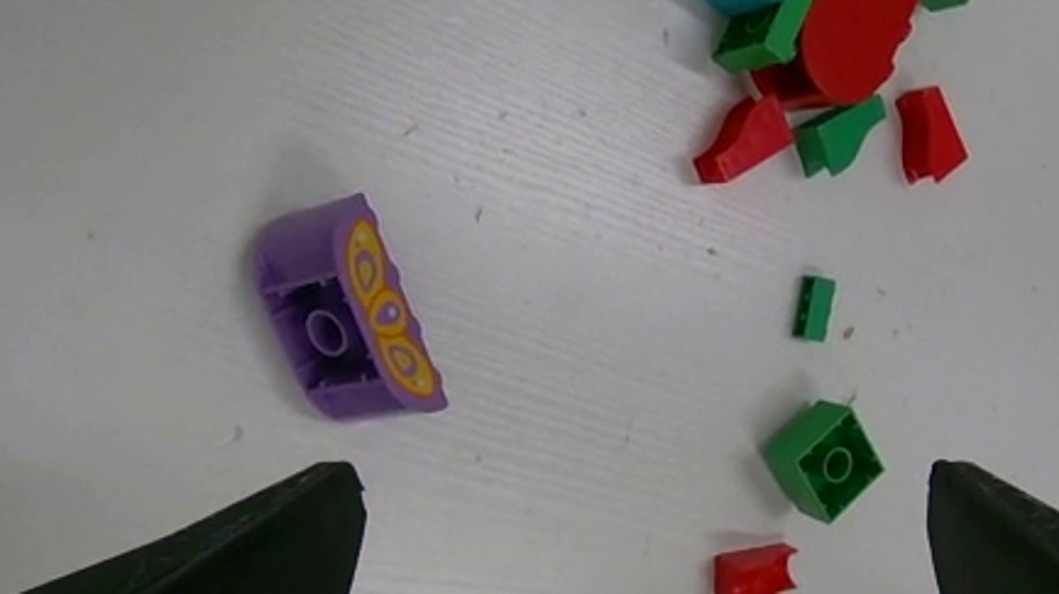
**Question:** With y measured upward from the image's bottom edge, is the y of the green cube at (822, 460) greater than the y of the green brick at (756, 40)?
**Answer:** No

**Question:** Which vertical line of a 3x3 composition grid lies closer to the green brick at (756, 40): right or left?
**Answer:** Right

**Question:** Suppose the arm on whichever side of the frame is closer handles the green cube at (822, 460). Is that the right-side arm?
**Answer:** Yes

